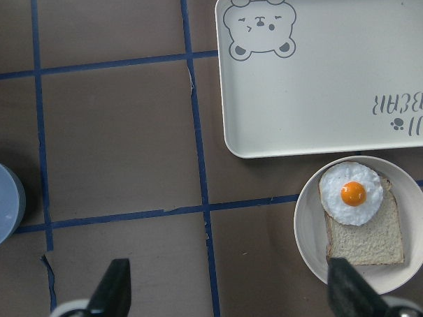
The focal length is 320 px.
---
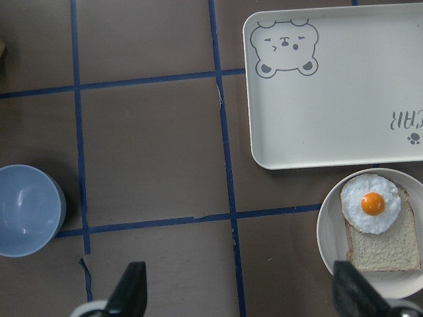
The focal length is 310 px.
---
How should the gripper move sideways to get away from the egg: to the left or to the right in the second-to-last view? left
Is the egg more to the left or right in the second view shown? right
